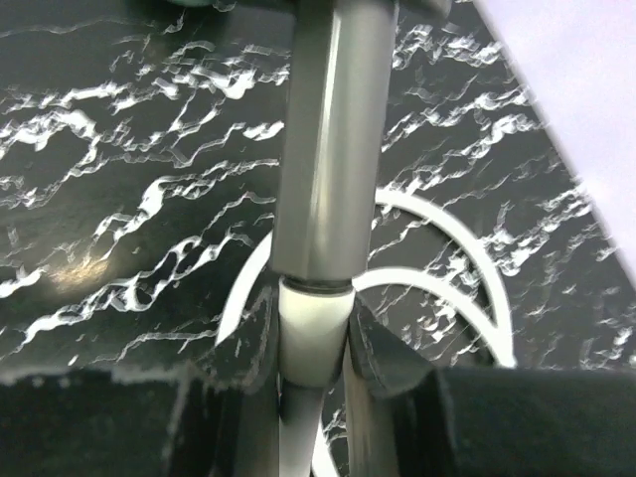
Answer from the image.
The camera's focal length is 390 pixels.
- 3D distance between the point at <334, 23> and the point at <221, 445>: 9.2cm
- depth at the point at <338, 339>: 11.3cm
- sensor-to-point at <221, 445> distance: 6.1cm
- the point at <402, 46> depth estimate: 47.5cm
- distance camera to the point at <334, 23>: 9.3cm
